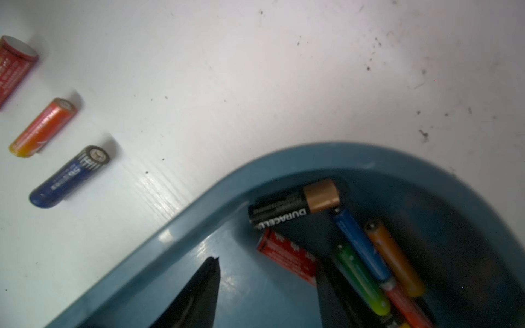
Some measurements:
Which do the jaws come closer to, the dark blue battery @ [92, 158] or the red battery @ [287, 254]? the red battery
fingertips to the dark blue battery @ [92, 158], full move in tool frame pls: 3.9 inches to the left, 1.7 inches up and 1.3 inches forward
